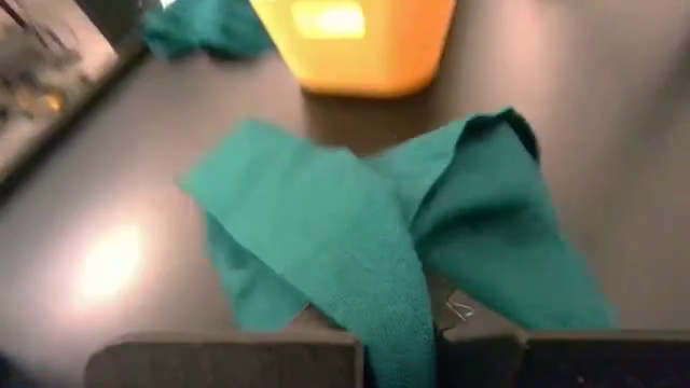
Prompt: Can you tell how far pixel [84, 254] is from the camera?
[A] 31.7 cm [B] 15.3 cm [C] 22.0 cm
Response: A

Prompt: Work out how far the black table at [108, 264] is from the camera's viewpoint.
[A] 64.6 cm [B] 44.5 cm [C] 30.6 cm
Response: C

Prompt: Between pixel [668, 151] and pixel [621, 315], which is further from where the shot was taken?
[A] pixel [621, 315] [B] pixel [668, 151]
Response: B

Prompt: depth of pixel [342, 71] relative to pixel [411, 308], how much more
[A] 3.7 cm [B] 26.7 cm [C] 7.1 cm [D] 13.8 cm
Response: B

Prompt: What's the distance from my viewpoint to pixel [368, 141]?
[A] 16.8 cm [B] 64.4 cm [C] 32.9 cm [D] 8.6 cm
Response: C

